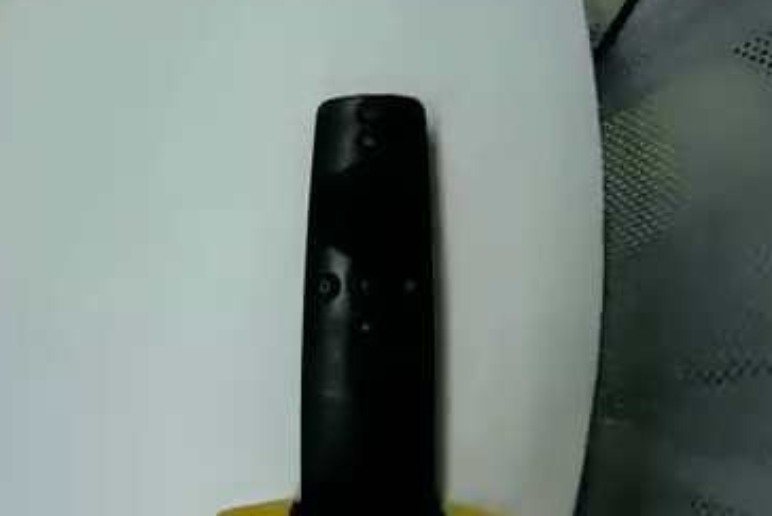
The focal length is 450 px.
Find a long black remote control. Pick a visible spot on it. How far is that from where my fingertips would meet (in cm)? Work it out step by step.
Where the fingertips would meet: at (366, 451), depth: about 12.4 cm
Long black remote control: at (367, 514), depth: about 10.4 cm
Ahead = object depth - fingertip depth = 10.4 - 12.4 = -2.0 cm
Right of the fingertips: about 0.1 cm
Down from the fingertips: about 1.0 cm
Total distance = sqrt(ahead^2 + right^2 + down^2) = sqrt((-2.0)^2 + 0.1^2 + 1.0^2) = 2.2 cm
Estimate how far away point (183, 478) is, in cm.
12.9
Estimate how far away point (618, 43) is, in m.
0.152
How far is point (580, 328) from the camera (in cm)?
13.6
